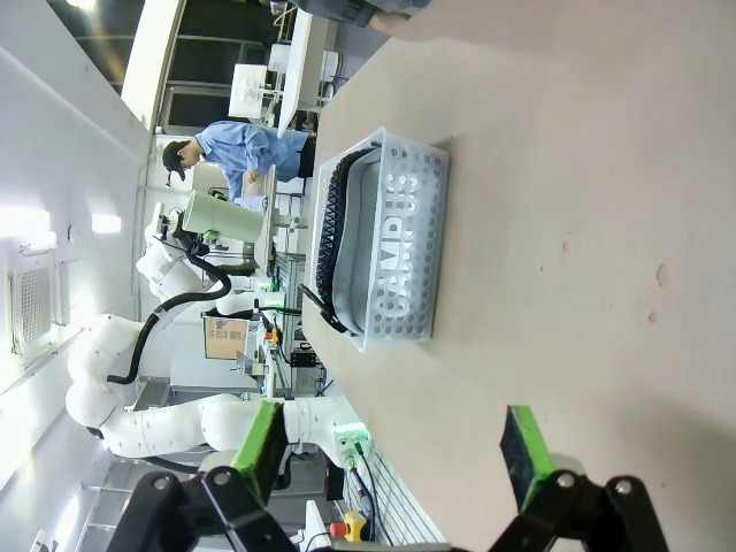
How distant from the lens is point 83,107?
9.561 feet

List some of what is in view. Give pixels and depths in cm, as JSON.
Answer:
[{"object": "pouch", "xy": [392, 246], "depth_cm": 38.7}]

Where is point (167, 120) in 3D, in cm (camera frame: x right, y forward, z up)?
(-222.0, 419.4, 193.6)

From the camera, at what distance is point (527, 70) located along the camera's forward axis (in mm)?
283

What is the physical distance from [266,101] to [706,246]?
305.5 cm

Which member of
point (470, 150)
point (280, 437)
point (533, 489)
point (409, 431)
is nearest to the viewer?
point (533, 489)

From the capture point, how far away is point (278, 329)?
6.871 feet

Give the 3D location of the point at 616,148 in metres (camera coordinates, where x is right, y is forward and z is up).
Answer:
(0.148, 0.202, 0.081)

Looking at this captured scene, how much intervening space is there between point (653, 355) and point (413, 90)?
47.0cm

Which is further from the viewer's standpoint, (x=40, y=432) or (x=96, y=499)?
(x=96, y=499)

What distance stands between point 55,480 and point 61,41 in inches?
138.71

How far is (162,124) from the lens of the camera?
420.6 cm

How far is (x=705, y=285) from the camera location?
15.0 cm

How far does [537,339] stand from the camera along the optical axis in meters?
0.285

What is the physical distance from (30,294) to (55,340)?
0.558m

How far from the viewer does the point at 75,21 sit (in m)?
3.055

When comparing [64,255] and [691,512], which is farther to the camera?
[64,255]

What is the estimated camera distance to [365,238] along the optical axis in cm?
41.1
